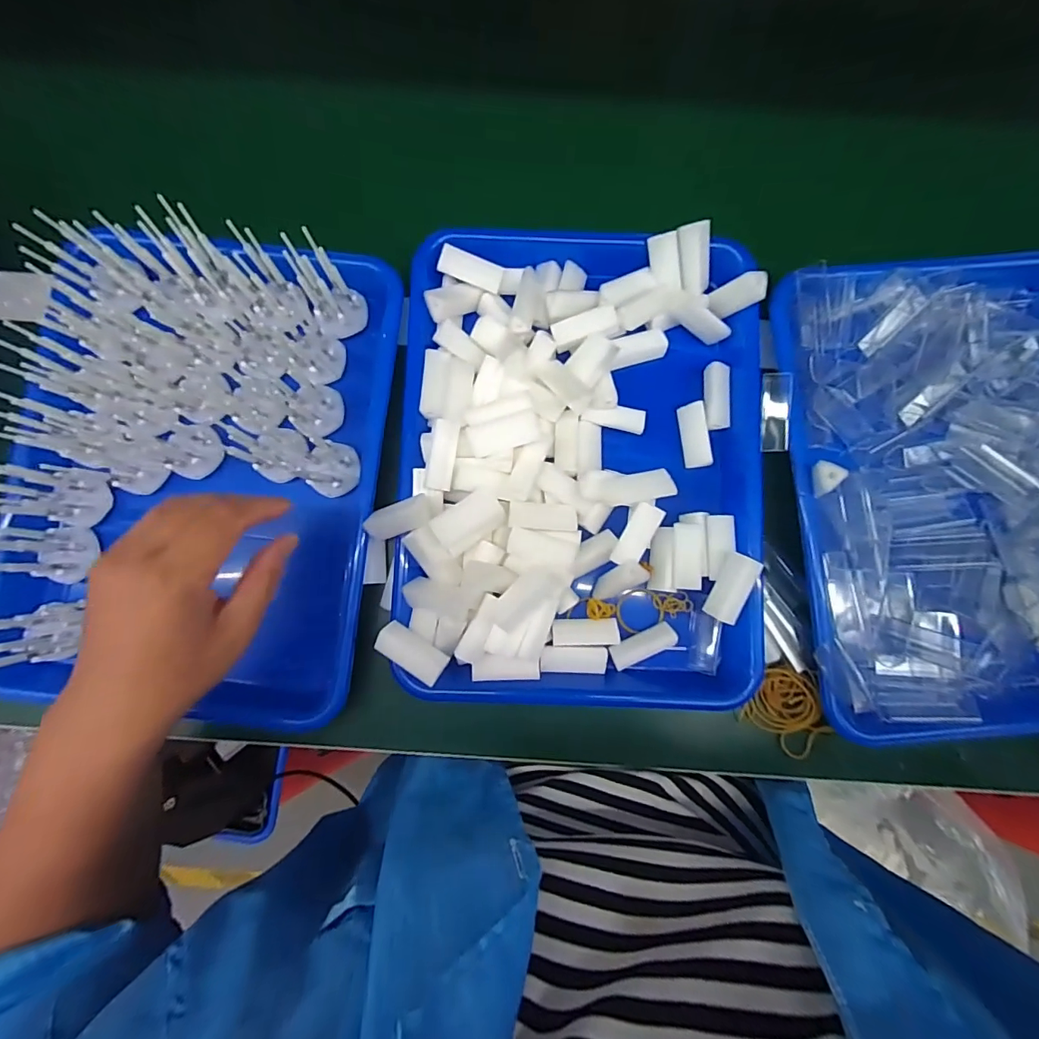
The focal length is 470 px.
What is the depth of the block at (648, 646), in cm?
32.9
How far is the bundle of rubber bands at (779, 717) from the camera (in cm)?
33.5
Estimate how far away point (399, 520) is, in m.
0.310
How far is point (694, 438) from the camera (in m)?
0.343
